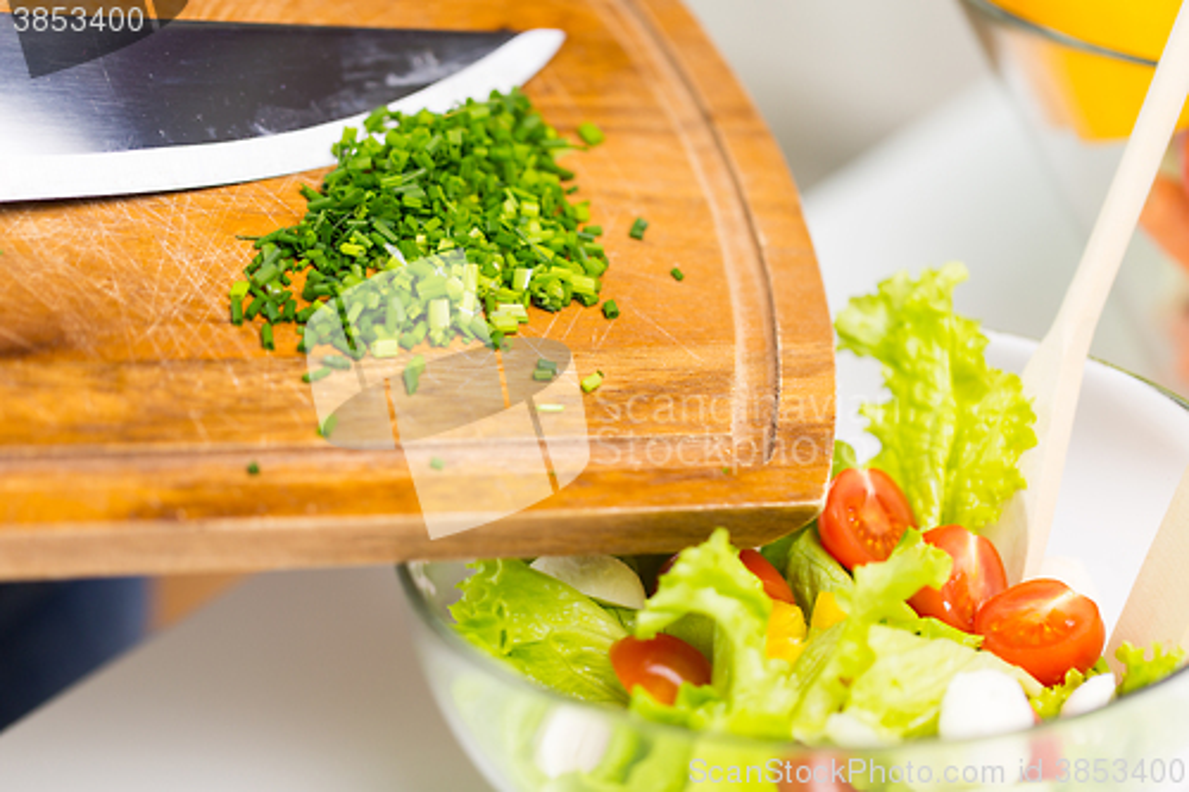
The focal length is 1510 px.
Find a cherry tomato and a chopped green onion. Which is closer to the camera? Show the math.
Cherry tomato: pixel (1042, 629), depth ≈ 32.3 cm
Chopped green onion: pixel (429, 236), depth ≈ 36.6 cm
Comparison: 32.3 < 36.6
Closer to the camera: cherry tomato
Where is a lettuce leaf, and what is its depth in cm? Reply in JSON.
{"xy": [940, 400], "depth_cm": 37.9}
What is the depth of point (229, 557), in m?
0.294
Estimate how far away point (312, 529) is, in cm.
29.4
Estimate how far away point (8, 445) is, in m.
0.300
